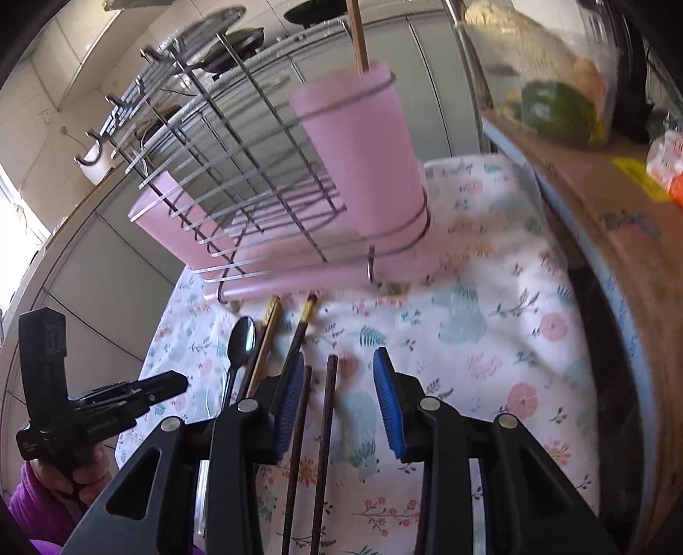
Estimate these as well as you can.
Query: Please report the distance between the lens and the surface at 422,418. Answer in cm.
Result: 7.4cm.
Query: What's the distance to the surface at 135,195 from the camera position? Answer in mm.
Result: 785mm.
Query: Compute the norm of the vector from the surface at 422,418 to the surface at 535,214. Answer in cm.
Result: 21.6cm.
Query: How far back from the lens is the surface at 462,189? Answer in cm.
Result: 24.4cm.
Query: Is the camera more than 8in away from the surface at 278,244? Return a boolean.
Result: True
